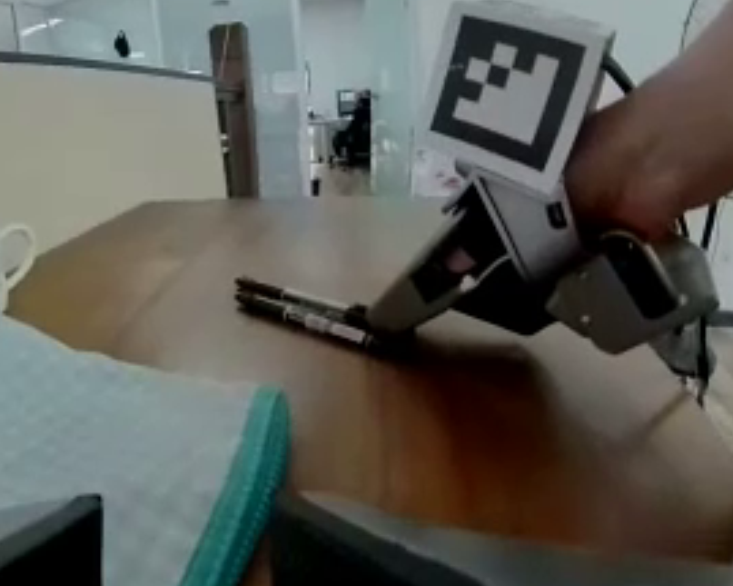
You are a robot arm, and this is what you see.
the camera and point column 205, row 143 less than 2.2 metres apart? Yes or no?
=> Yes
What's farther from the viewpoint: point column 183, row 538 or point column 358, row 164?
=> Point column 358, row 164
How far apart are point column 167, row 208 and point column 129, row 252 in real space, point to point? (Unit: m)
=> Roughly 0.241 metres
